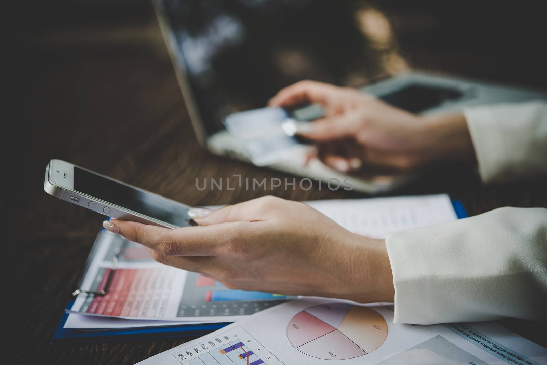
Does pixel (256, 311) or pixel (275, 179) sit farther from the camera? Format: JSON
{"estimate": "pixel (275, 179)"}
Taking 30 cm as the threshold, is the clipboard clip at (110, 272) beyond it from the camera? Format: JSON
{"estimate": true}
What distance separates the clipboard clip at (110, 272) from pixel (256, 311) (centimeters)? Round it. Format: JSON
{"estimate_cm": 10}
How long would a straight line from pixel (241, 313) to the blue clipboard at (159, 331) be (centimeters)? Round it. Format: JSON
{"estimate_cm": 5}
